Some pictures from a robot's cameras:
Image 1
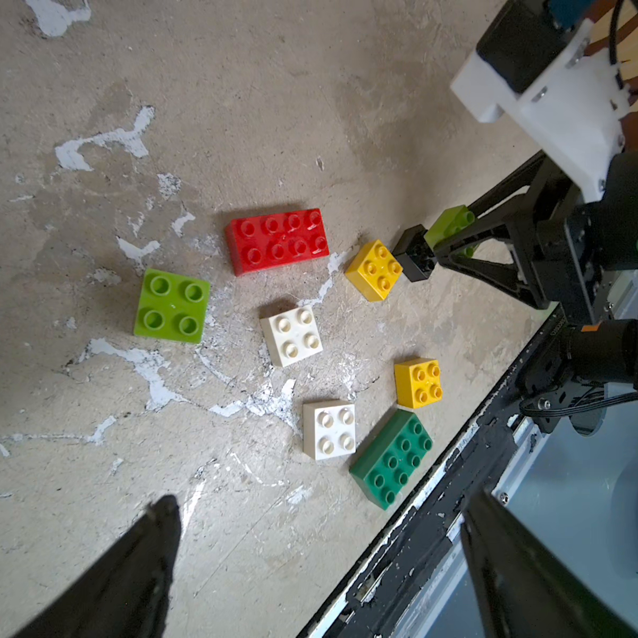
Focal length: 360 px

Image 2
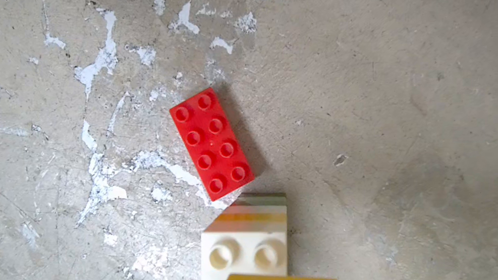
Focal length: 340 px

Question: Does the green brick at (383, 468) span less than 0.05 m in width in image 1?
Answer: yes

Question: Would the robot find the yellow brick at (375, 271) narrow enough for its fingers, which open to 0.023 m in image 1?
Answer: no

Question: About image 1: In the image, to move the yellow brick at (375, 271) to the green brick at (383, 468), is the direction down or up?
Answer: down

